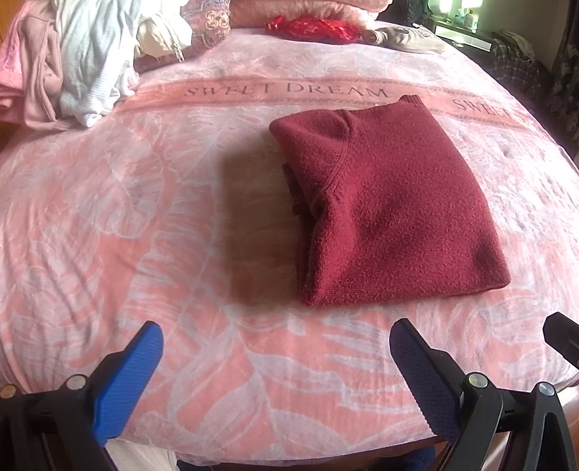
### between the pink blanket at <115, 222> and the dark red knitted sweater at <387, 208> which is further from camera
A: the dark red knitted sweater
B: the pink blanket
B

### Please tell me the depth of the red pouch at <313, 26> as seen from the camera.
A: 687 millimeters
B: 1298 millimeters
A

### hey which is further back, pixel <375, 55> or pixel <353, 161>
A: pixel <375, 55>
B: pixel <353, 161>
A

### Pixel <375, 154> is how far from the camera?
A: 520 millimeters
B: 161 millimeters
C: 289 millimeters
C

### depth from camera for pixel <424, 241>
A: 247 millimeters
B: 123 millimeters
A

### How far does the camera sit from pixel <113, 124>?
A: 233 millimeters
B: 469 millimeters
B

